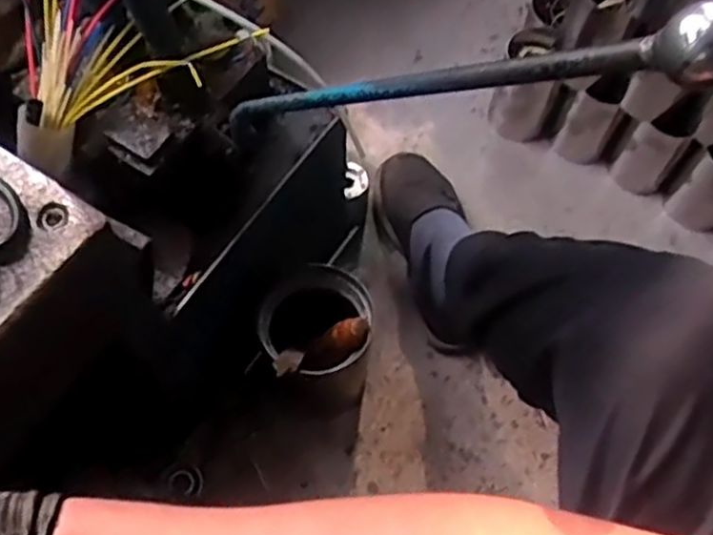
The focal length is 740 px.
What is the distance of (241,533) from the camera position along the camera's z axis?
1.044 ft

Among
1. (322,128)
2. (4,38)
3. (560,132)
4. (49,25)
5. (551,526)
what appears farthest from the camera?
(560,132)

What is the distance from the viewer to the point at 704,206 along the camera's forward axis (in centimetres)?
98.5

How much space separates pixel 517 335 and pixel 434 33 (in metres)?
0.72

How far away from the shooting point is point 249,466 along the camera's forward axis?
825 millimetres

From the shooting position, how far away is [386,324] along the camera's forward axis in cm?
92.6

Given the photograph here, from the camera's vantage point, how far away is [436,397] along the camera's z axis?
88.5 centimetres

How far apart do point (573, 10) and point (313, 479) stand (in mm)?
646

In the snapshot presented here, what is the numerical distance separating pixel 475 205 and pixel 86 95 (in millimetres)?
603

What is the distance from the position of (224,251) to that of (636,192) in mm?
658

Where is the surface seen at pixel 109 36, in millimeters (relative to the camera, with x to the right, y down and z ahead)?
(-197, -184, 596)

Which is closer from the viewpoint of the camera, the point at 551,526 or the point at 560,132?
the point at 551,526

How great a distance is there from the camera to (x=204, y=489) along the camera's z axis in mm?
809

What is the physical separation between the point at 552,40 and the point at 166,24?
0.60 meters

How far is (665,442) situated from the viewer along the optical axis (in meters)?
0.39

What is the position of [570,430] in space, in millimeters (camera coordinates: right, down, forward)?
(142, 108, 488)

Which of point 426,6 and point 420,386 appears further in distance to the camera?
point 426,6

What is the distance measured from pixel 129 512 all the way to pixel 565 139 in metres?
0.86

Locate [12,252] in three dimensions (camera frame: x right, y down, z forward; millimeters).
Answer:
(-213, -9, 460)

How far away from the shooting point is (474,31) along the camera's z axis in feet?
3.91

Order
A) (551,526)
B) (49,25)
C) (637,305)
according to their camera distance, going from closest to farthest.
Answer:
(551,526) → (637,305) → (49,25)

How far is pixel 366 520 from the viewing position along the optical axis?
0.32m
